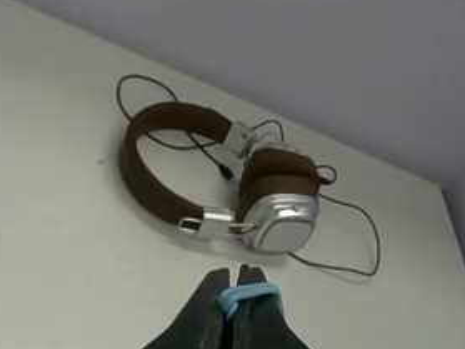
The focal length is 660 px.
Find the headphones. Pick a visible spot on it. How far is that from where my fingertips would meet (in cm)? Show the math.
Where the fingertips would meet: at (235, 284), depth ≈ 14.9 cm
Headphones: at (275, 217), depth ≈ 58.0 cm
Ahead = object depth - fingertip depth = 58.0 - 14.9 = 43.1 cm
Right of the fingertips ≈ 2.0 cm
Down from the fingertips ≈ -0.2 cm
Total distance = √(ahead² + right² + down²) = √(43.1² + 2.0² + (-0.2)²) = 43.1 cm
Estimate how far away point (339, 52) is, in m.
0.750
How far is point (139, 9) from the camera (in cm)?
70.3
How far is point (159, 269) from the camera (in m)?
0.543
